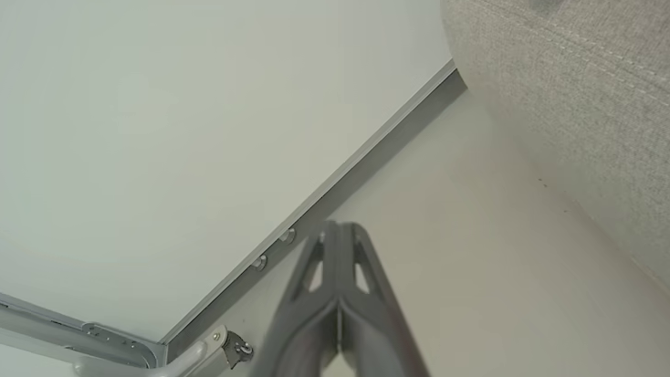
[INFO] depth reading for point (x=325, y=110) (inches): 29.0
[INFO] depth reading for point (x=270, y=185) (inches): 31.4
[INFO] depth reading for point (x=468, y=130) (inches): 28.9
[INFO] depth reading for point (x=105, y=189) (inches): 28.7
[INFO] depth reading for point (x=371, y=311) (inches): 3.1
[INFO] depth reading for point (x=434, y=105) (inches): 32.4
